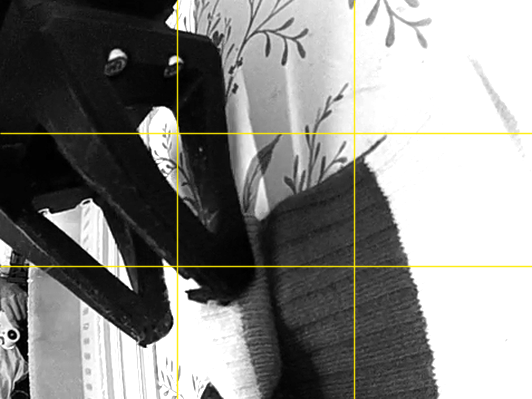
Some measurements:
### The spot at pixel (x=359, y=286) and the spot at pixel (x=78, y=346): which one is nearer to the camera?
spot at pixel (x=359, y=286)

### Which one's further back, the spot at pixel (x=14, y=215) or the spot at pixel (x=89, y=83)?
spot at pixel (x=14, y=215)

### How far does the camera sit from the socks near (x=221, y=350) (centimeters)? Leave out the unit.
8.3

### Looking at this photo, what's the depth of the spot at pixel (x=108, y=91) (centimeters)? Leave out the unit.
7.6

